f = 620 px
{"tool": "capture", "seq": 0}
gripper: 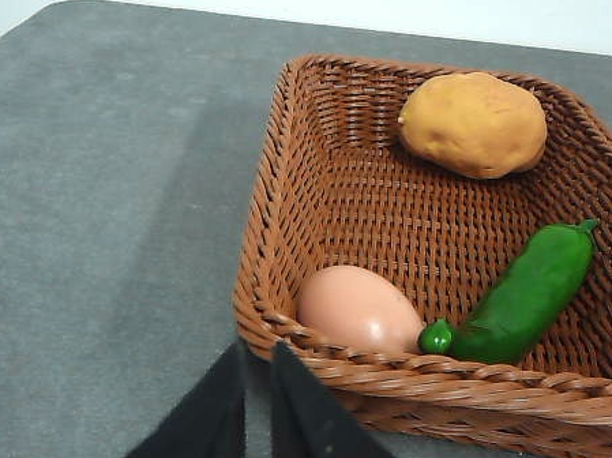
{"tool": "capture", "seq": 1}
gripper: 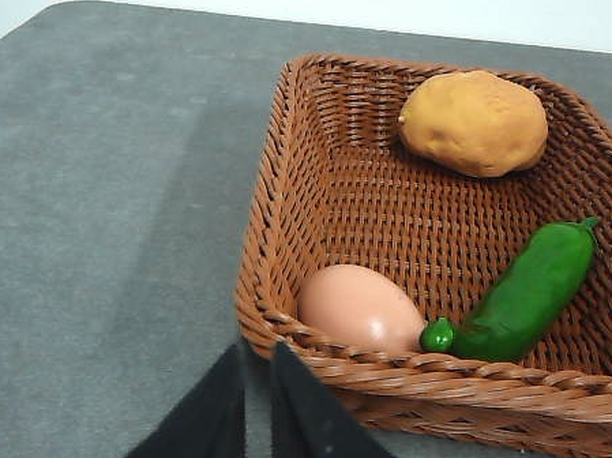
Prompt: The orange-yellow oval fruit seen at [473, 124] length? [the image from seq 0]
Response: It measures roughly 9.2 cm.

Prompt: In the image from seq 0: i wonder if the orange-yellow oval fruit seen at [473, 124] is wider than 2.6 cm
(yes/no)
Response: Yes.

